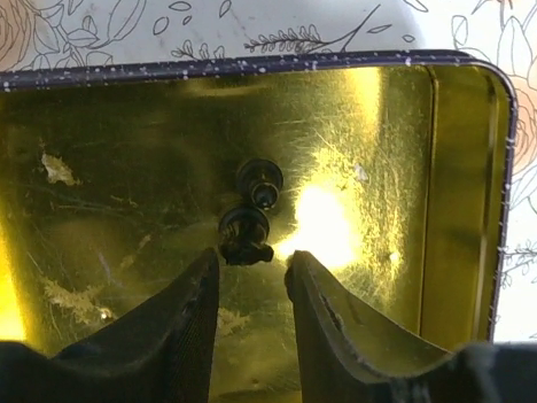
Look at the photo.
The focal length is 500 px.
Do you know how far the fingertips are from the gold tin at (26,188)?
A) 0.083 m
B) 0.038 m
A
